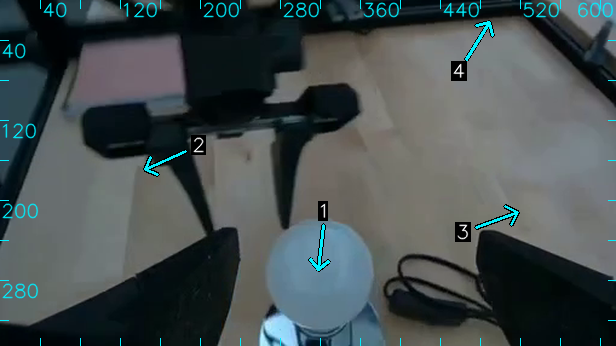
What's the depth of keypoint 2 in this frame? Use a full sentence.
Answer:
Keypoint 2 lies at roughly 16.9 inches from the camera.
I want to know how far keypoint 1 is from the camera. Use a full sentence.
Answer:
The image puts keypoint 1 at a depth of 7.9 inches.
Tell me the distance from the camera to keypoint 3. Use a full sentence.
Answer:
Keypoint 3 sits 15.1 inches from the camera.
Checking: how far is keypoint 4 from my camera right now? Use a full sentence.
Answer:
Seen from the camera, keypoint 4 lies at a depth of 24.0 inches.
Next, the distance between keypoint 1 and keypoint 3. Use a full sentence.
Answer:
Keypoint 1 and keypoint 3 sit about 10.8 inches from each other.
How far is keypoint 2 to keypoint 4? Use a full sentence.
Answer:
Keypoint 4 lies at a distance from keypoint 2 of about 21.6 inches.
